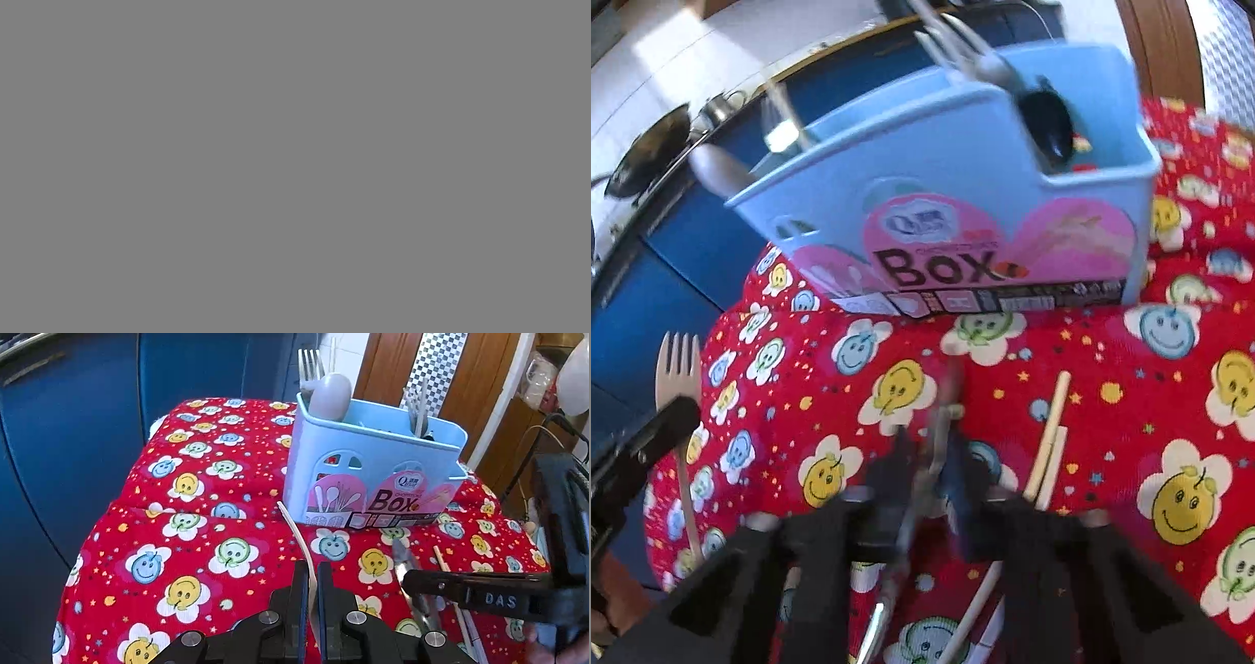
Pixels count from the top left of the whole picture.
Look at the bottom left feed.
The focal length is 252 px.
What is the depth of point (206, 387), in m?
0.712
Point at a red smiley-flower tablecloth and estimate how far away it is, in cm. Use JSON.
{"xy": [178, 550], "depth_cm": 18.2}
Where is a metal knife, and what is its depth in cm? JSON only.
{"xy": [402, 557], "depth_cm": 22.1}
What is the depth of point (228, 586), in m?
0.169
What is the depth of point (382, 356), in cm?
129.3
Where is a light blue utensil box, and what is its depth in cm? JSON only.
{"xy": [373, 460], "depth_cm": 19.4}
